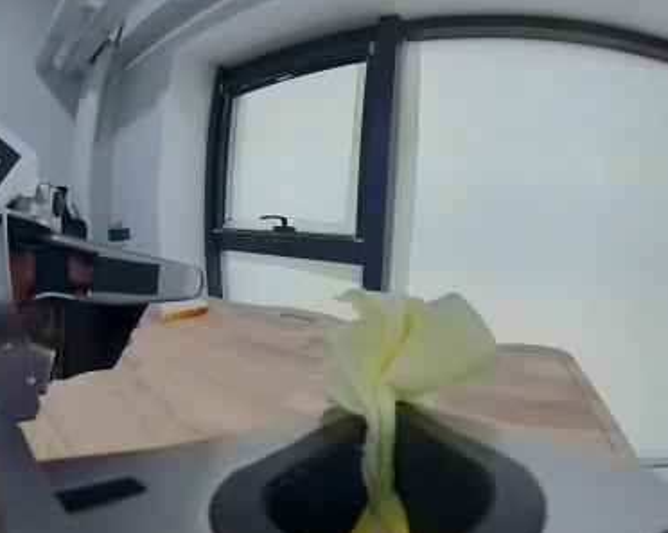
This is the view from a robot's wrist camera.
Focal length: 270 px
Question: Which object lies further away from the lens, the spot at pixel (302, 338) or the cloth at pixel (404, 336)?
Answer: the spot at pixel (302, 338)

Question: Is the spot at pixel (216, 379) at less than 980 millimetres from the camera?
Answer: yes

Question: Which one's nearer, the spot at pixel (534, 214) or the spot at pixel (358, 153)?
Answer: the spot at pixel (534, 214)

